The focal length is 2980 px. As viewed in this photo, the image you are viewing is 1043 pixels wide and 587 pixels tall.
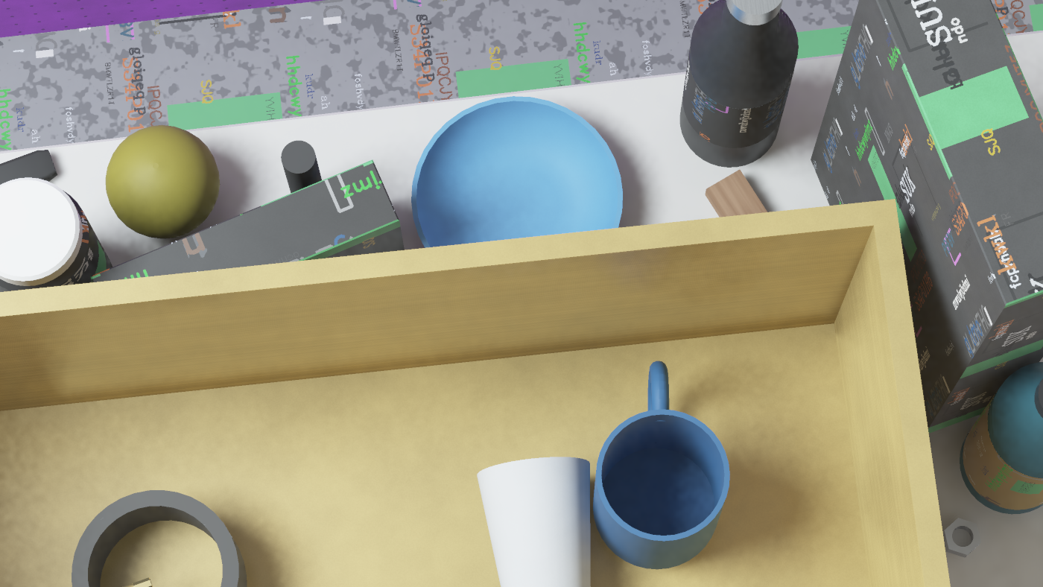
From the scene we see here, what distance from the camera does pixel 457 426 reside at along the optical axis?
1748 mm

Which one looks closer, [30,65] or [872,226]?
[872,226]

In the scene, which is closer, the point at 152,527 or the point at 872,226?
the point at 872,226

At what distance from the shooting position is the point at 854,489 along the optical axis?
5.699ft

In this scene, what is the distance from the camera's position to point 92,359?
1653 mm

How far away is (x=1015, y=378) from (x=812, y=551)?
0.603 ft

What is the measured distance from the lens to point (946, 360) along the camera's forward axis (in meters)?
1.615

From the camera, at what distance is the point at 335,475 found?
1.741 m

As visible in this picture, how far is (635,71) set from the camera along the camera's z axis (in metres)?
2.520

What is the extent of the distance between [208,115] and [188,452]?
80.8 cm

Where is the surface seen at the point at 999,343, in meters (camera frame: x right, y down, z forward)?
(0.247, 0.026, 1.540)

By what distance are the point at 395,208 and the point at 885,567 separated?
369 millimetres

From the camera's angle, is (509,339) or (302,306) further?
(509,339)

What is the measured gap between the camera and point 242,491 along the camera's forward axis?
68.47 inches

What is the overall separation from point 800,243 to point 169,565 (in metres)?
0.426

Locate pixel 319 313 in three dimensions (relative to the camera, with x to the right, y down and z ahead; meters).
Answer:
(-0.109, 0.011, 1.608)

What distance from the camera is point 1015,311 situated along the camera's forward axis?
1.465 meters
